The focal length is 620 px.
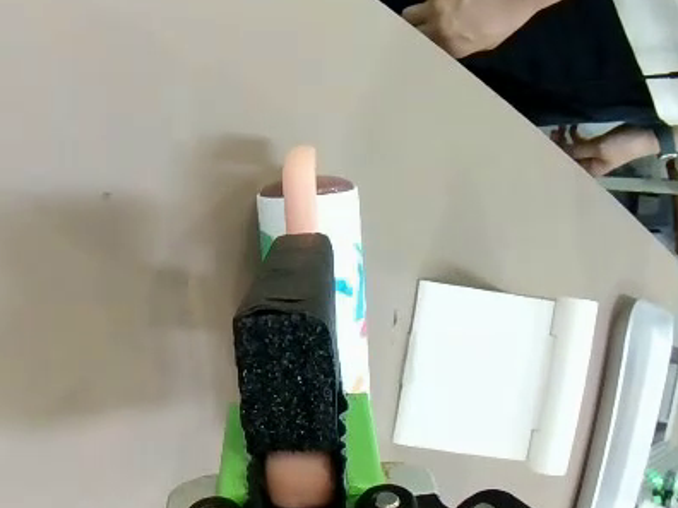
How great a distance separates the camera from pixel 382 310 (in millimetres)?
347

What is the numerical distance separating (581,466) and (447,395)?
42.9 centimetres

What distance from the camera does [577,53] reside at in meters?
0.583

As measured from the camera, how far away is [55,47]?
0.194 meters

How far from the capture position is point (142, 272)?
0.230 metres

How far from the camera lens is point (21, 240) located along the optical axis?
19.2 cm

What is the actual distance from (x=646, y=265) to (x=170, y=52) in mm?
779

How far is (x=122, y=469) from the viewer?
228 mm

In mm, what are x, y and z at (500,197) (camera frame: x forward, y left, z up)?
(442, -119, 42)

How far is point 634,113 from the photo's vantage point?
2.057 feet

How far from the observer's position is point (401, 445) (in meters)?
0.372

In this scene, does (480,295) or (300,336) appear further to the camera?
(480,295)

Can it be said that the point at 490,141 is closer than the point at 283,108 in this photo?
No

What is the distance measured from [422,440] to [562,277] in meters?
0.259

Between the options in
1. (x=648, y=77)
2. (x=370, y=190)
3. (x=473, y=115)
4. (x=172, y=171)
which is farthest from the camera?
(x=648, y=77)

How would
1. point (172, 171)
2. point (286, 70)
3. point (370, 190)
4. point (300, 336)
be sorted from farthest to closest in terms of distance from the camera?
point (370, 190), point (286, 70), point (172, 171), point (300, 336)

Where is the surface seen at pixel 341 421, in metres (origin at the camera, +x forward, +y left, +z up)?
(0.122, -0.001, -0.034)

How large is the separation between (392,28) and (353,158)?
82 millimetres

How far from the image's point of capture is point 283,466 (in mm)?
118

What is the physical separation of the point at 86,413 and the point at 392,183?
0.673ft

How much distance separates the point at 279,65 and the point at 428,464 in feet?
0.917

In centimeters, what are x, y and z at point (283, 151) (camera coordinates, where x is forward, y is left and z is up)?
(28.0, 2.5, 4.7)

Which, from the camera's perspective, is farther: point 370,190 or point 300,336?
point 370,190
